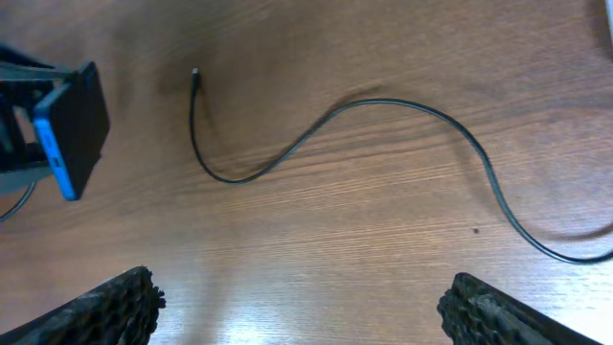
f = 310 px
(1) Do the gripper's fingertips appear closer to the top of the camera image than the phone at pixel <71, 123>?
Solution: no
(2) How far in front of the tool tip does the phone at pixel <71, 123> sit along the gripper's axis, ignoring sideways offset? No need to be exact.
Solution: 16 centimetres
